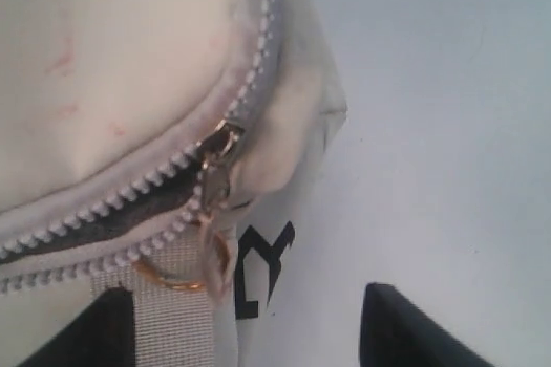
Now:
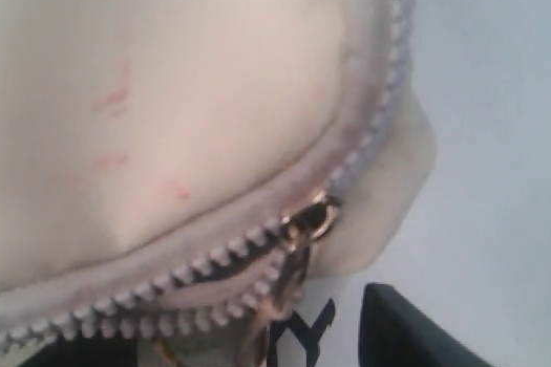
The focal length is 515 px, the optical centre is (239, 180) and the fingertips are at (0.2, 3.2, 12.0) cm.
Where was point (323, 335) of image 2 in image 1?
[284, 251]
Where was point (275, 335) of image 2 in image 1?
[242, 252]
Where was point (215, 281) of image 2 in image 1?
[158, 201]
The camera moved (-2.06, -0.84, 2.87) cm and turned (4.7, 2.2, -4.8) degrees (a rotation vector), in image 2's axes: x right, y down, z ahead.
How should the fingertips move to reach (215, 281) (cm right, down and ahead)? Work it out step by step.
In image 1: (158, 201)
Lens distortion: small
Corrected for the turn = (158, 201) rotated by (-4.7, -2.2, 4.8) degrees = (134, 236)
Shift in x = 134 - 215 = -81 px
Pixels from centre = 134 - 239 = -105 px
Depth = (focal length × move right - pixels from centre × move ahead) / shift = (515 × (-2.06) - (-105) × 2.87) / (-81) = (-1060.9 - (-301.35)) / (-81) = -759.55 / (-81) = 9.4 cm
Right of the camera = (x - centre x) × depth / focal length = (215 - 239) × 9.4 / 515 = -0.4 cm
Down from the camera = (y - centre y) × depth / focal length = (281 - 180) × 9.4 / 515 = 1.8 cm
From the fingertips = (right, down, depth) - fingertips = (-0.4, 1.8, 9.4) - (0.2, 3.2, 12.0) = (-0.6, -1.4, -2.6) cm
Would closing now pinch that exact spot? no
